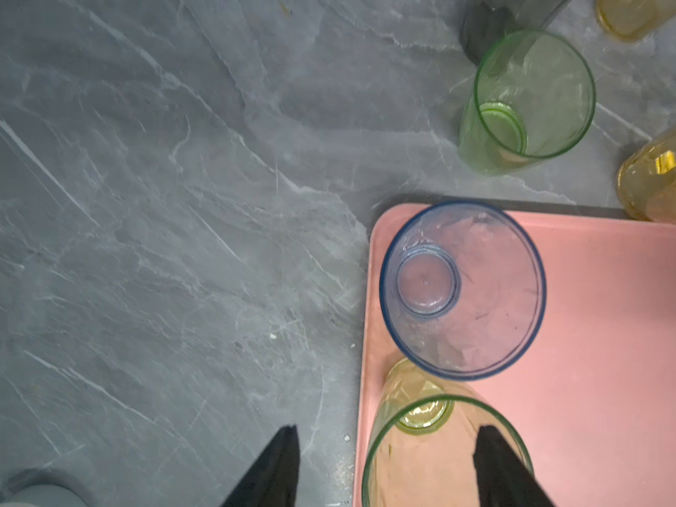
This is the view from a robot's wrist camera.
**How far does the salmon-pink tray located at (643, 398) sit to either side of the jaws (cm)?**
right by 23cm

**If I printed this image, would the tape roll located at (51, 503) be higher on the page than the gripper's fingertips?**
no

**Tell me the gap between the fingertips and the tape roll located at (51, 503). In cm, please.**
around 35cm

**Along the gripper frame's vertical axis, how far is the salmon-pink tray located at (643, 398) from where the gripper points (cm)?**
down by 17cm

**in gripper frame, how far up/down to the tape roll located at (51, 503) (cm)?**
down by 21cm

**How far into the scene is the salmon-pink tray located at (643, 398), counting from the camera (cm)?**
around 31cm

